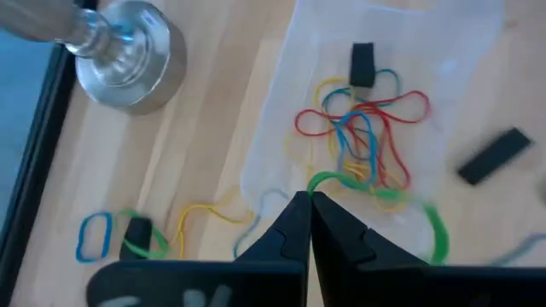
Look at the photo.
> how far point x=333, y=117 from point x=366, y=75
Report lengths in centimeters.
~5.0 centimeters.
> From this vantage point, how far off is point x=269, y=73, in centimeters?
~30.2 centimeters.
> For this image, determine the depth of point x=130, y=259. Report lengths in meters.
~0.305 meters.
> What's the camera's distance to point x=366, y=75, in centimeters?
~24.6 centimeters.
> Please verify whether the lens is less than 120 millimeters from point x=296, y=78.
No.
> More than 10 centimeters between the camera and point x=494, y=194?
Yes.
